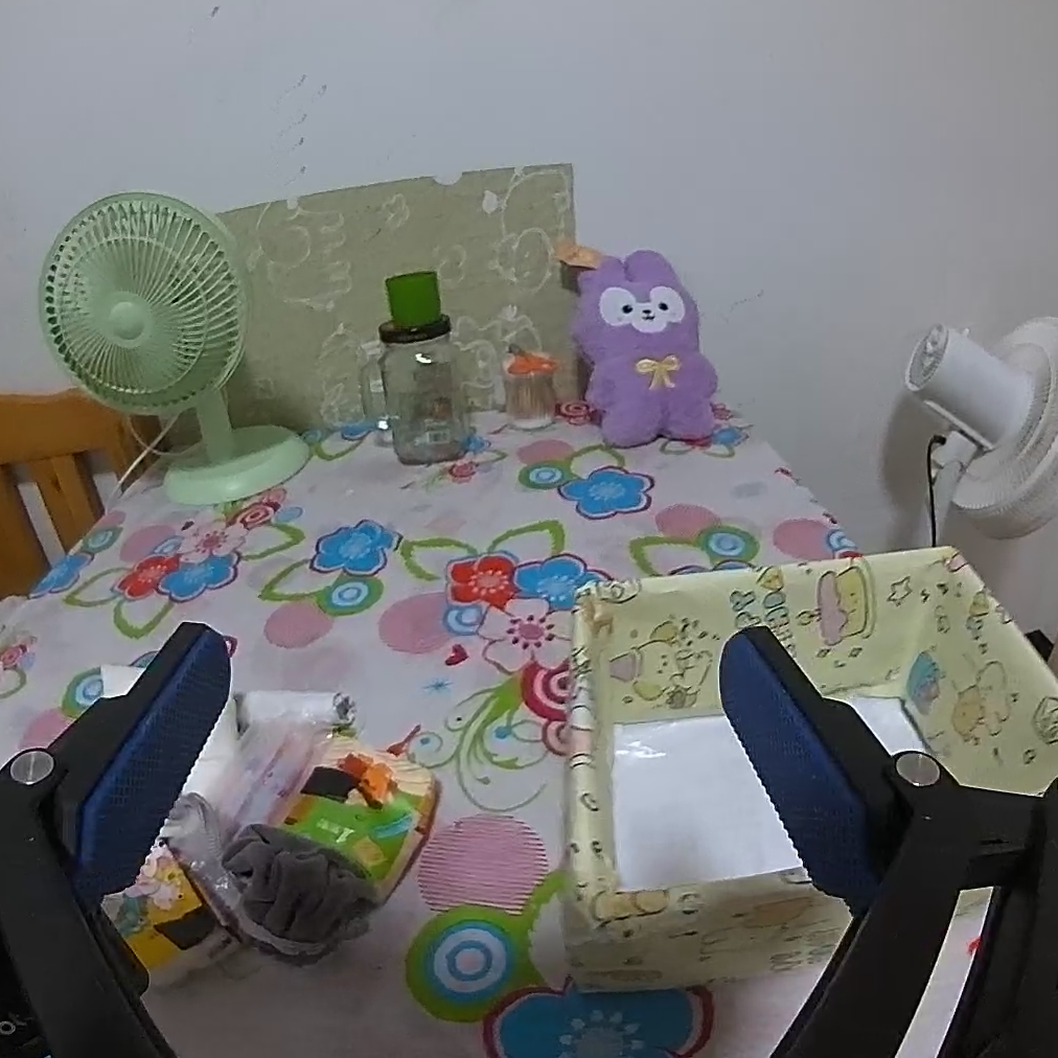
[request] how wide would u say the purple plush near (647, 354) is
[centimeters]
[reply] 12.5
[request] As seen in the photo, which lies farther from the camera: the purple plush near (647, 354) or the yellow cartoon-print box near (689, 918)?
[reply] purple plush
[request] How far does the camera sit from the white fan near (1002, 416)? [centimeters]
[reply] 56.7
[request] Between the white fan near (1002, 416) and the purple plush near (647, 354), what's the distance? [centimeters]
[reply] 45.2
